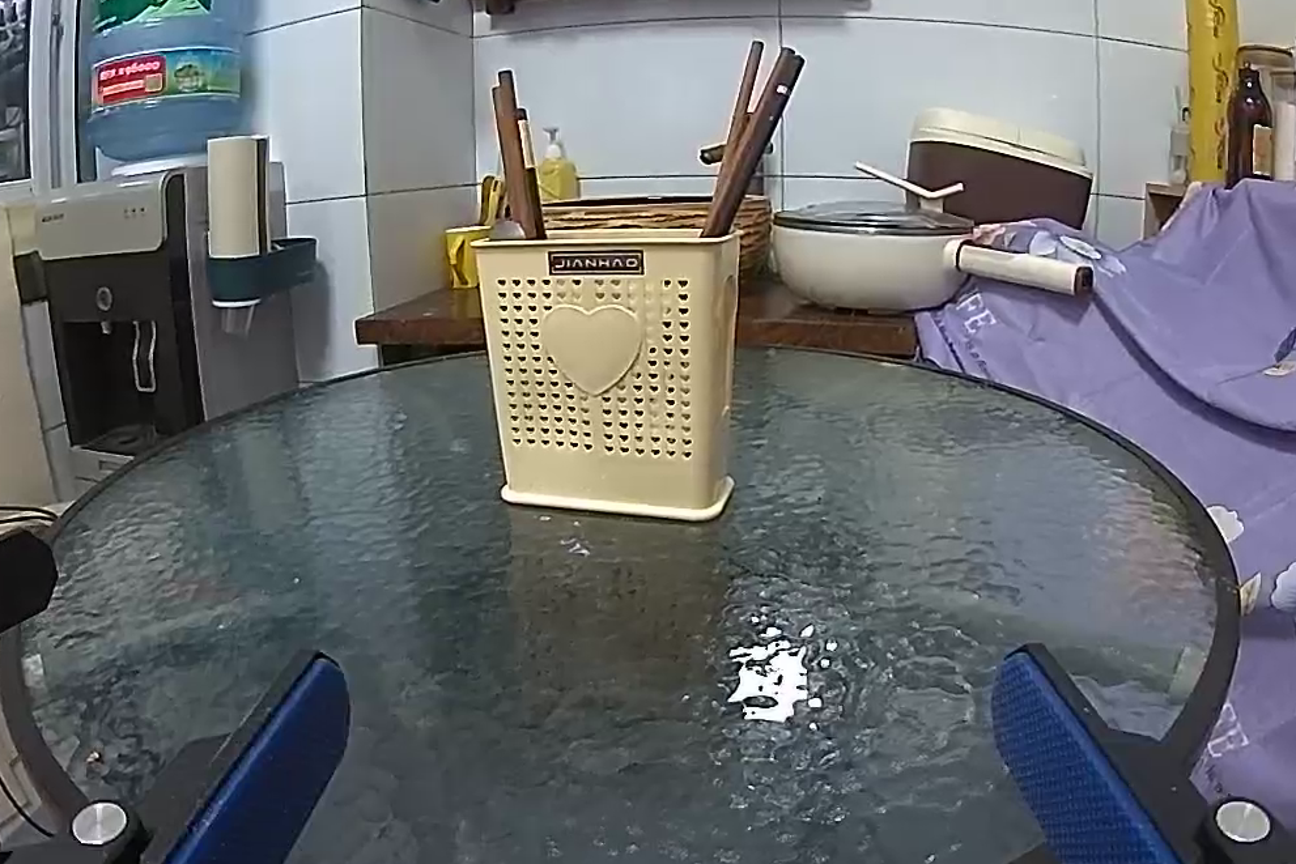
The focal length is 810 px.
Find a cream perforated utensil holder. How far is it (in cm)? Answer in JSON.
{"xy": [606, 327], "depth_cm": 42.3}
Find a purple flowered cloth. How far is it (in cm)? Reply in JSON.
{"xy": [1290, 315], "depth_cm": 72.3}
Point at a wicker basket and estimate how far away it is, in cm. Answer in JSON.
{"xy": [665, 209], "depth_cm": 103.8}
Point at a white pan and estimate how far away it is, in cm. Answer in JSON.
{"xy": [867, 256], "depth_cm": 97.5}
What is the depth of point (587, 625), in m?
0.35
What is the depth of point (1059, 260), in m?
0.87
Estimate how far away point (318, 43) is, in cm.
107.0
